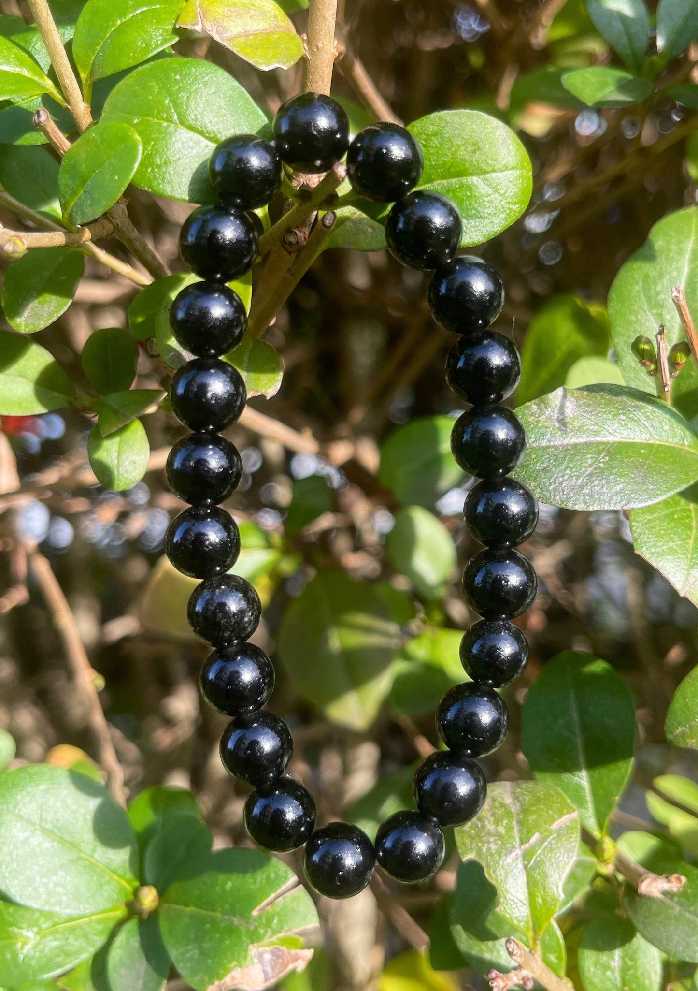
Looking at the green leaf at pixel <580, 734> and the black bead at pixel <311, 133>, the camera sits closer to the black bead.
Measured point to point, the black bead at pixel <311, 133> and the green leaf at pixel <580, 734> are 7.7 cm apart.
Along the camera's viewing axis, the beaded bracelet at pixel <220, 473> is 11.0 cm out.
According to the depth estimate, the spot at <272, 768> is 11.4 cm from the camera.
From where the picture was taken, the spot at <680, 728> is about 11.0 cm away.
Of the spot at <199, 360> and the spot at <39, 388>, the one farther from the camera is the spot at <39, 388>.
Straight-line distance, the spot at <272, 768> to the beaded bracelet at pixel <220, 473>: 3.3 cm.
